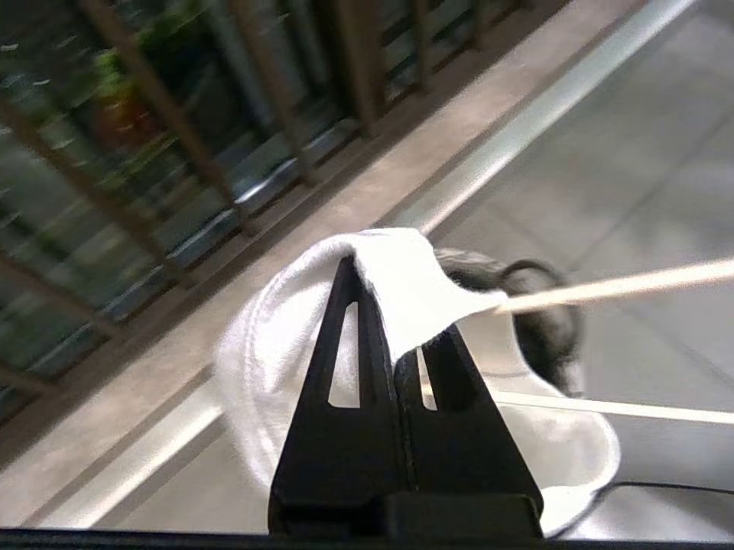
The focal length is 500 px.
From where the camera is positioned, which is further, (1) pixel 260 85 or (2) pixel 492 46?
(2) pixel 492 46

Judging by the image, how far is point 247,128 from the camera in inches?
28.77

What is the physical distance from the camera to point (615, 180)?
110.1cm

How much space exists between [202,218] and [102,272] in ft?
0.56

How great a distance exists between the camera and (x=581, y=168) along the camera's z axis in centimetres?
112.7

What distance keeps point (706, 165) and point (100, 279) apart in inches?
46.69

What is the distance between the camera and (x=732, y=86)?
1149mm

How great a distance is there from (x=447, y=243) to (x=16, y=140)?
817 mm

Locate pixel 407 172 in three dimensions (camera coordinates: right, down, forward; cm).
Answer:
(7.0, -17.9, 87.7)

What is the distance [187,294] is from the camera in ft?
2.62

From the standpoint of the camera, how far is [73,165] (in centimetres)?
57.1

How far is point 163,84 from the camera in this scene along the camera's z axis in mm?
589

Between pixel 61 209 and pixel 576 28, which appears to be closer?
pixel 61 209

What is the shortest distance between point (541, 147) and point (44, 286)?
3.337 ft

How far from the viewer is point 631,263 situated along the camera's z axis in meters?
1.02

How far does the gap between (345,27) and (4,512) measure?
34.71 inches

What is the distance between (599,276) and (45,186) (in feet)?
3.15

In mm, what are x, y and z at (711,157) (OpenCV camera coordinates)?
(718, -245, 1083)

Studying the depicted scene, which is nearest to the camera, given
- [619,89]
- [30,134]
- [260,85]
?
[30,134]

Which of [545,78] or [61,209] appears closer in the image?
[61,209]

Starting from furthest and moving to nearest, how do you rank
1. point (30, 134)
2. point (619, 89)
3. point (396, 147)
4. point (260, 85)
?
point (619, 89) > point (396, 147) > point (260, 85) > point (30, 134)

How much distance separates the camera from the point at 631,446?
0.91 metres

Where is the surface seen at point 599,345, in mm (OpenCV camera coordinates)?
(431, 132, 952)
